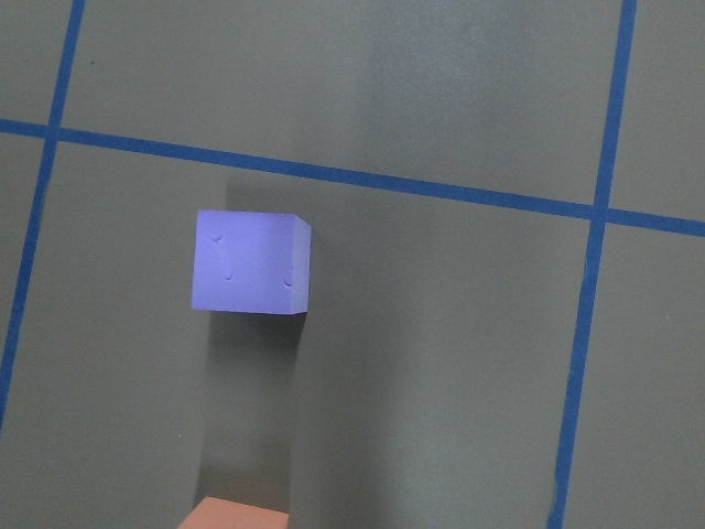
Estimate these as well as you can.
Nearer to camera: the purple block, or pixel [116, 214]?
The purple block is closer.
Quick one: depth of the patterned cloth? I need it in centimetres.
I can't see the patterned cloth here.
